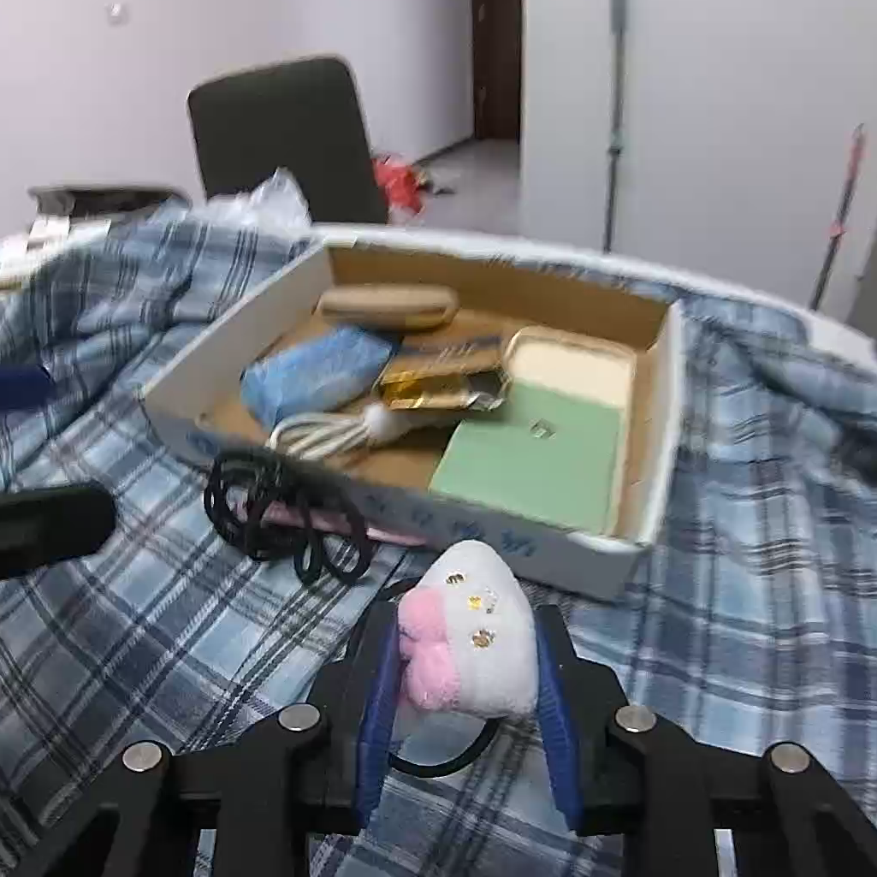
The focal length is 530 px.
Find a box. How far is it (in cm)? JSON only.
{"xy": [577, 304], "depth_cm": 30.1}
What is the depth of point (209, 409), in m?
0.273
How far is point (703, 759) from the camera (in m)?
0.066
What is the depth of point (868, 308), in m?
0.921
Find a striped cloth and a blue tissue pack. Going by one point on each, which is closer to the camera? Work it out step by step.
Striped cloth: pixel (828, 589), depth ≈ 19.4 cm
Blue tissue pack: pixel (315, 376), depth ≈ 25.3 cm
Compare the depths: 19.4 < 25.3
Closer to the camera: striped cloth
